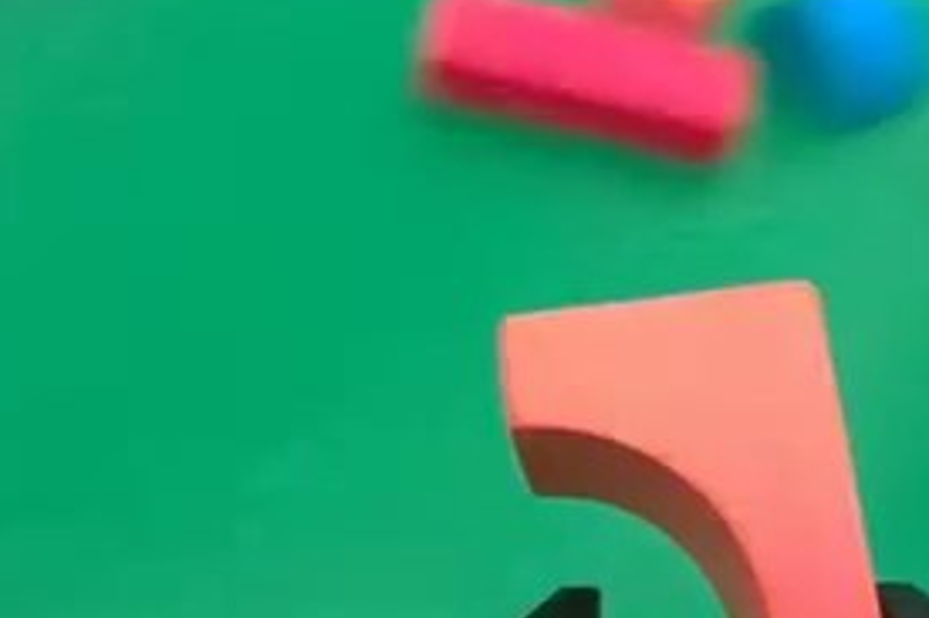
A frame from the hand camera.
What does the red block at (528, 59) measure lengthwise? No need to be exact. 8cm
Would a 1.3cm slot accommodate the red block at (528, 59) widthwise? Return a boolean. False
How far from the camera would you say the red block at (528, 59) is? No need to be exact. 25cm
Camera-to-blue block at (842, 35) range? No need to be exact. 28cm
